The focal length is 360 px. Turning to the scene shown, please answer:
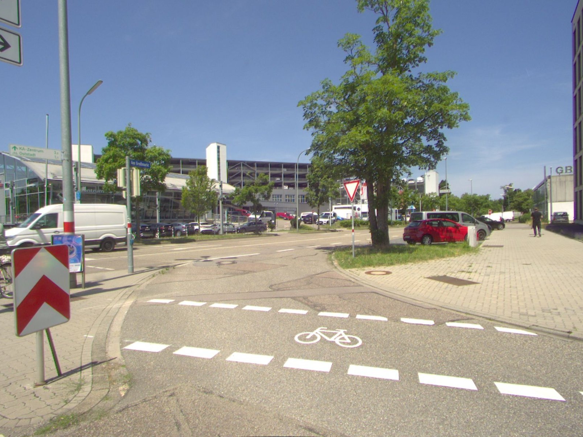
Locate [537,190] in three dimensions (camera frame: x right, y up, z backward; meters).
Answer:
(52.55, 5.71, -78.50)

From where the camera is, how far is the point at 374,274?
10467 millimetres

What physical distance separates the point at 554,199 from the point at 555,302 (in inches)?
2541

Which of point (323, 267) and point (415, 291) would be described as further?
point (323, 267)

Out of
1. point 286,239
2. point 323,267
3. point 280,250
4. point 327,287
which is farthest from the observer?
point 286,239

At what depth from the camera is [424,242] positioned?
19.4 m

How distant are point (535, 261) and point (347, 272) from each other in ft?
20.6

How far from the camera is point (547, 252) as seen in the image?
14.7 meters

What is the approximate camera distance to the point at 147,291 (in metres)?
8.08

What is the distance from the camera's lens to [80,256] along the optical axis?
838 cm

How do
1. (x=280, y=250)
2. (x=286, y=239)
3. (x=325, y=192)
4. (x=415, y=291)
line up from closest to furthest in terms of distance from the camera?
(x=415, y=291) < (x=280, y=250) < (x=286, y=239) < (x=325, y=192)

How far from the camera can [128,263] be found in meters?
13.5

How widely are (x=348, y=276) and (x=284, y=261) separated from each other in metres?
4.11

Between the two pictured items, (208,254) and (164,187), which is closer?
(208,254)

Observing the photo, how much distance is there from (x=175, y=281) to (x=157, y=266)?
3503 millimetres

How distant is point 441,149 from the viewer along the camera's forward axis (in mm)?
16096

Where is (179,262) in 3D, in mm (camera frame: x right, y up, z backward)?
(-4435, -1661, -13971)

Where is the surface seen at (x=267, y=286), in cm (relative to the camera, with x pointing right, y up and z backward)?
(-59, -161, -879)

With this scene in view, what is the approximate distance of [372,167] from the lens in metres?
13.5

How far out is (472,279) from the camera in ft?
30.0

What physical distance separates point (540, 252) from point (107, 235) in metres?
20.2

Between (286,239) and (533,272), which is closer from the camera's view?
(533,272)

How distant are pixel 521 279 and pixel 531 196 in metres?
83.3
